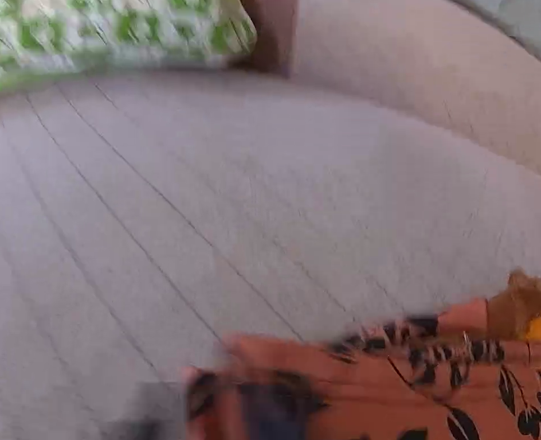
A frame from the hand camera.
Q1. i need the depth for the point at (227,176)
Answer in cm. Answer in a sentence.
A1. The range from the camera to the point at (227,176) is 24.6 cm.

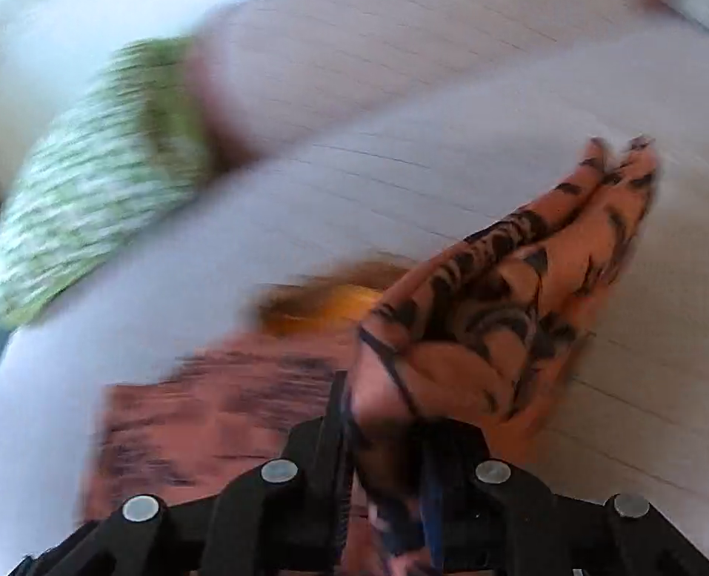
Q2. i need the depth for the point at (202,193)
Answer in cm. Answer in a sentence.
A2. The range from the camera to the point at (202,193) is 67.6 cm.

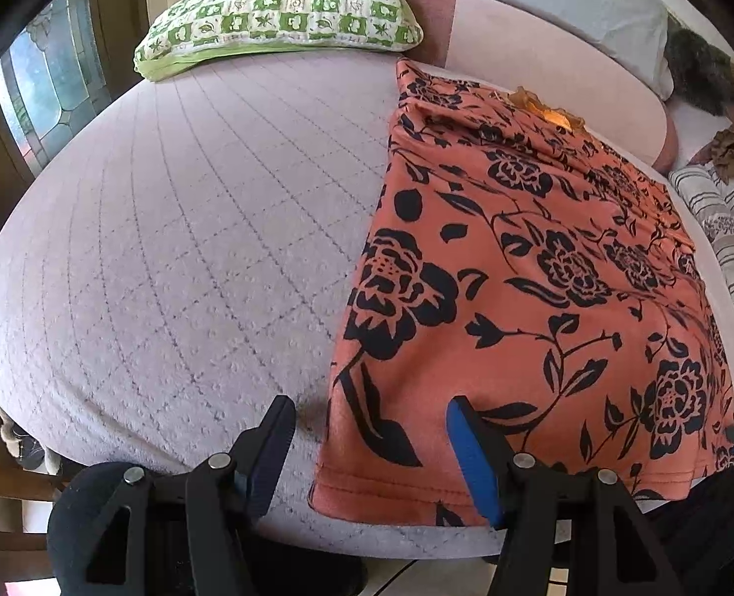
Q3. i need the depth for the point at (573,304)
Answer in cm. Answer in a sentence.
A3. The range from the camera to the point at (573,304) is 17.0 cm.

